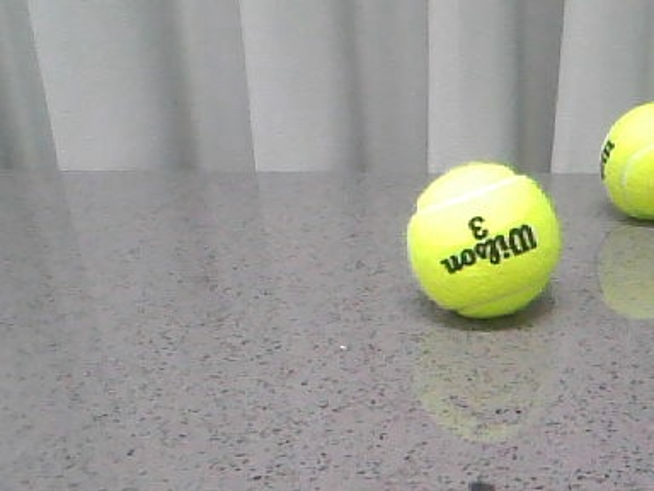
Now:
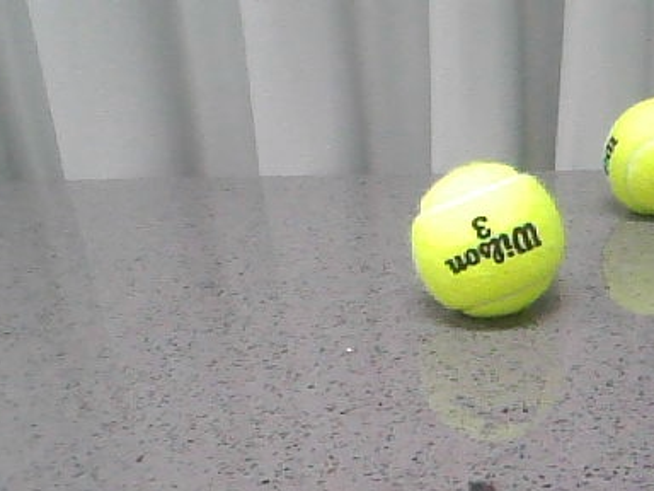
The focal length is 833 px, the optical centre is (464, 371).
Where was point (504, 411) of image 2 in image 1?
[497, 412]
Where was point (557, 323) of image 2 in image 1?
[551, 325]
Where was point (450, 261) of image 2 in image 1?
[446, 261]
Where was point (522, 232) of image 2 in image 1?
[518, 234]
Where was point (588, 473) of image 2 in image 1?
[580, 475]
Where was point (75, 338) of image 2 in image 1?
[67, 329]
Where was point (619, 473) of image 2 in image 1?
[610, 476]
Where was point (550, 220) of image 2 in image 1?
[547, 222]
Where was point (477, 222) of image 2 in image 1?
[474, 222]
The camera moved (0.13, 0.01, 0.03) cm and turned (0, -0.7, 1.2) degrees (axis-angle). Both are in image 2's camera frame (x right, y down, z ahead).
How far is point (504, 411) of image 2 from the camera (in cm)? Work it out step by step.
Match in image 1: (497, 412)
Lens distortion: small
Without the rotation = (497, 412) rotated by (0, 0.7, -1.2) degrees = (508, 411)
Disparity in x = 508 - 504 = 4 px, too small to triangulate
Depth by eye ≈ 31.4 cm
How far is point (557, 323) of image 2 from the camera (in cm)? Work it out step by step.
Match in image 1: (551, 325)
Lens distortion: small
Without the rotation = (551, 325) rotated by (0, 0.7, -1.2) degrees = (560, 323)
Disparity in x = 560 - 557 = 3 px, too small to triangulate
Depth by eye ≈ 38.5 cm
